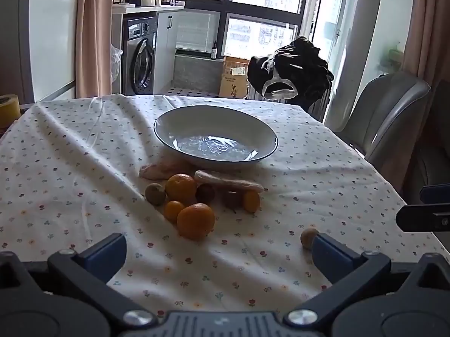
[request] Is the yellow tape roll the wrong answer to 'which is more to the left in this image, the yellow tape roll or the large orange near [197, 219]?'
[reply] no
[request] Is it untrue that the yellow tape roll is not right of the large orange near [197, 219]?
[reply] no
